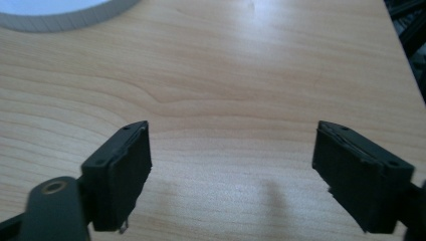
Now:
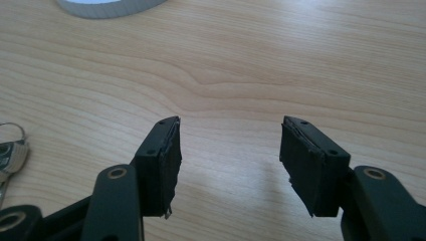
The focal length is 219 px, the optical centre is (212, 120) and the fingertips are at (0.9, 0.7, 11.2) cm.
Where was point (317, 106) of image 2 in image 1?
[279, 120]
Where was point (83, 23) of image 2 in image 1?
[18, 37]
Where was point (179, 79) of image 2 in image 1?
[135, 98]
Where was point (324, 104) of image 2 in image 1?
[284, 118]
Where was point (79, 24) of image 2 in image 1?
[13, 38]
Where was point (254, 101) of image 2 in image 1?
[217, 118]
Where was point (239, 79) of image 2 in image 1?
[200, 96]
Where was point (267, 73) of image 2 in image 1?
[228, 89]
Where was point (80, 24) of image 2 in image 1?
[14, 38]
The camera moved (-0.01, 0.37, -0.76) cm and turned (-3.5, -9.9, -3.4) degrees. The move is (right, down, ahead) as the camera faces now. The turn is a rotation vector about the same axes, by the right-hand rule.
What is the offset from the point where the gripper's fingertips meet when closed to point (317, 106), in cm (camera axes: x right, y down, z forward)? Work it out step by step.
In image 1: (279, 120)
Lens distortion: small
With the camera's turn undone = (279, 120) rotated by (3.5, 9.9, 3.4) degrees = (324, 112)
Shift in x = 324 - 317 = 7 px, too small to triangulate
Estimated depth ≈ 14.6 cm
Right of the camera = (x - centre x) · depth / focal length = (317 - 212) · 14.6 / 219 = 7.0 cm
Down from the camera = (y - centre y) · depth / focal length = (106 - 120) · 14.6 / 219 = -0.9 cm
From the fingertips = (right, down, depth) - fingertips = (7.0, -0.9, 14.6) - (0.9, 0.7, 11.2) = (6.1, -1.6, 3.4) cm
If I closed now, would that point be between the fingertips? no
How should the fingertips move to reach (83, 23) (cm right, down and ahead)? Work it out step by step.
In image 1: (18, 37)
Lens distortion: small
With the camera's turn undone = (18, 37) rotated by (3.5, 9.9, 3.4) degrees = (78, 23)
Shift in x = 78 - 83 = -5 px, too small to triangulate
Estimated depth ≈ 21.2 cm
Right of the camera ≈ -12.6 cm
Down from the camera ≈ -9.5 cm
From the fingertips = (right, down, depth) - fingertips = (-12.6, -9.5, 21.2) - (0.9, 0.7, 11.2) = (-13.5, -10.2, 10.0) cm
If I closed now, would that point be between the fingertips? no
